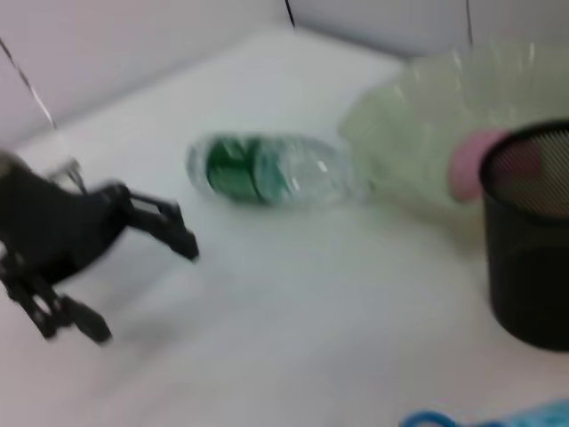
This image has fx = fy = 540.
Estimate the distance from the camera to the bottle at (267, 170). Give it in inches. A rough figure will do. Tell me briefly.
Close to 18 in.
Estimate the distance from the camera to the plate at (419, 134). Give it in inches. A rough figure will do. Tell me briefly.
Close to 19 in.
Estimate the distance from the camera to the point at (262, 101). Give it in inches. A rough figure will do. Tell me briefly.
Close to 26 in.
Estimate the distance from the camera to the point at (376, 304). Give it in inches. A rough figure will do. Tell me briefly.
Close to 14 in.
